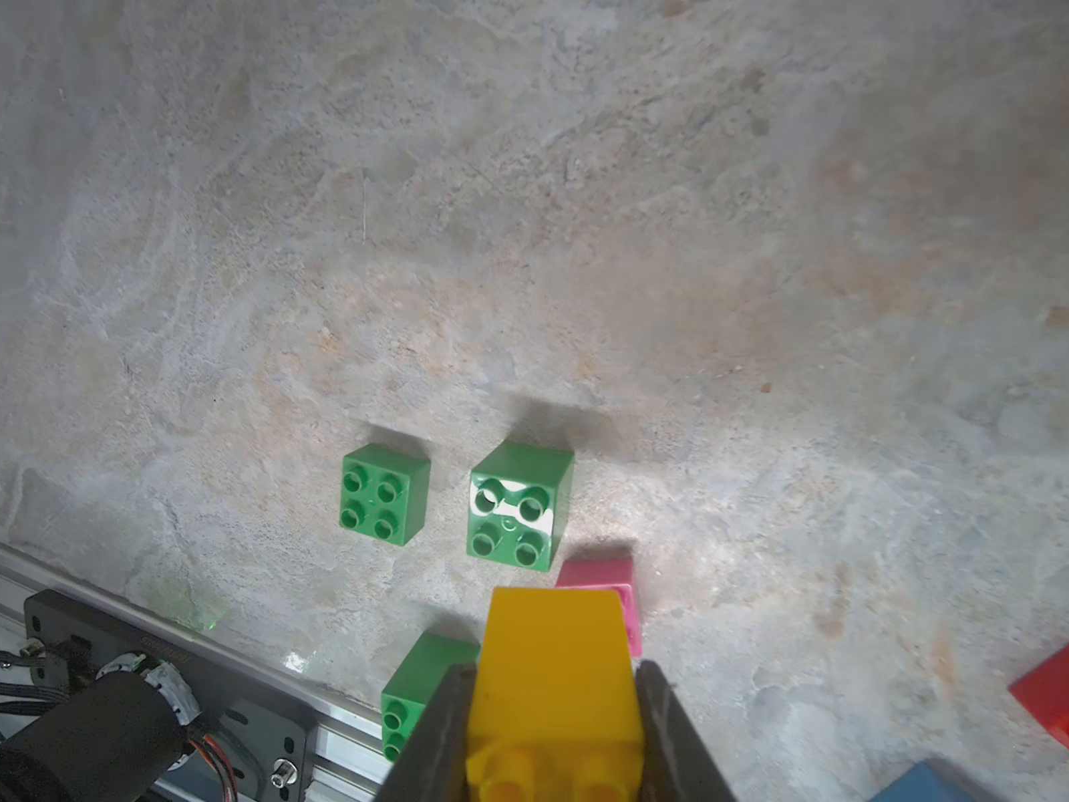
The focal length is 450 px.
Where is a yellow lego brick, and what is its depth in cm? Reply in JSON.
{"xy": [552, 728], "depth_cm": 7.2}
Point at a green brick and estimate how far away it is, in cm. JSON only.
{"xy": [383, 477], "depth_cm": 19.4}
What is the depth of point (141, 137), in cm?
20.9
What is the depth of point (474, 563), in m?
0.217
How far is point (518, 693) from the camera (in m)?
0.077
